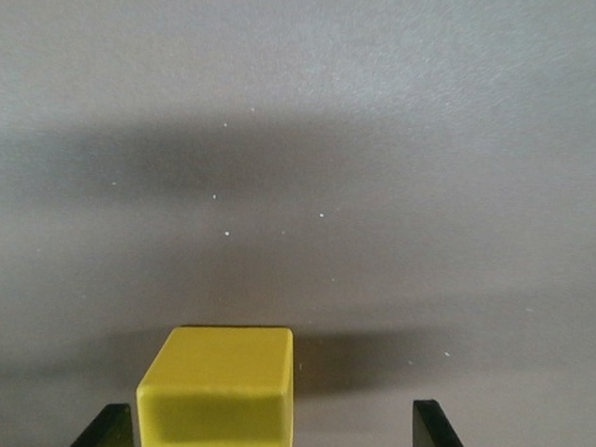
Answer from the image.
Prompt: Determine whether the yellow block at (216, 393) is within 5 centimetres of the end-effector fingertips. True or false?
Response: true

